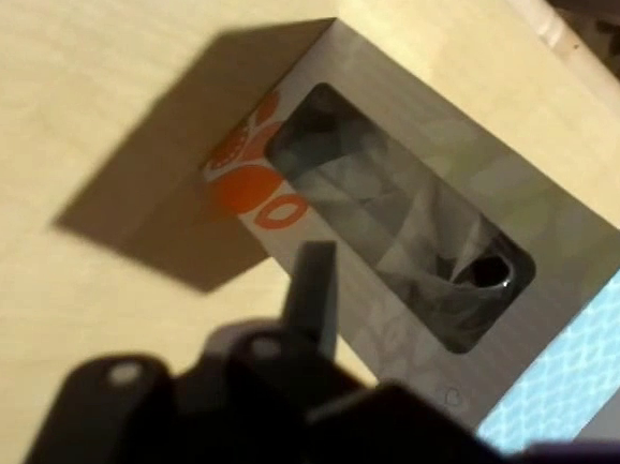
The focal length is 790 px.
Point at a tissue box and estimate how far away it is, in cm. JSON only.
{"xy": [504, 307], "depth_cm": 34.0}
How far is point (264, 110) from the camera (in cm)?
45.0
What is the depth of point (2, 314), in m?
0.424
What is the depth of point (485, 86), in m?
0.592
